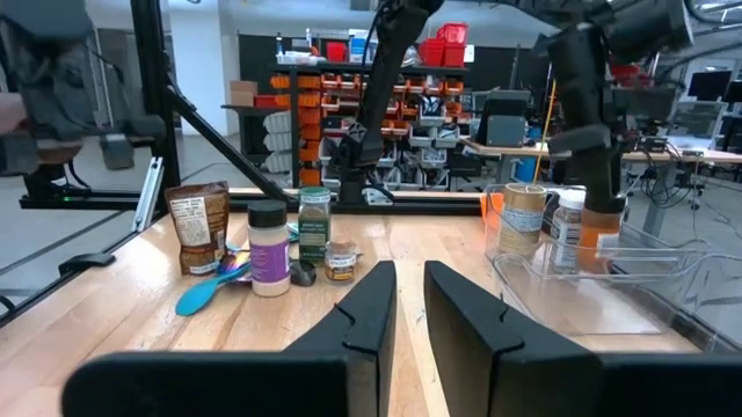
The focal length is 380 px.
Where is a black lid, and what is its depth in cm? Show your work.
Position in the image: (267, 212)
Endpoints: (248, 214), (285, 214)
Span in the image = 285 - 248 = 37 px
Actual span ≈ 4.1 cm
Depth = focal length * actual span / span in the image = 380 * 4.1 / 37 = 42.1 cm
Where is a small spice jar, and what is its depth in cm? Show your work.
Position in the image: (341, 255)
Endpoints: (340, 239), (340, 283)
Span in the image = 283 - 239 = 44 px
Actual span ≈ 5.7 cm
Depth = focal length * actual span / span in the image = 380 * 5.7 / 44 = 49.2 cm
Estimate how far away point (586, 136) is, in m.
0.396
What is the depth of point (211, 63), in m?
4.349
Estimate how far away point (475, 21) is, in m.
4.475
